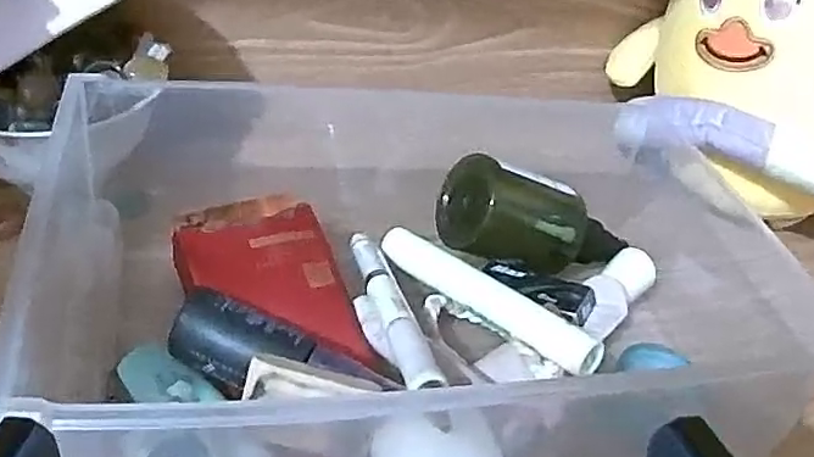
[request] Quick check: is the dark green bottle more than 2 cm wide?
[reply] yes
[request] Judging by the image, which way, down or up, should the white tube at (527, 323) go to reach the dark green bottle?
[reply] up
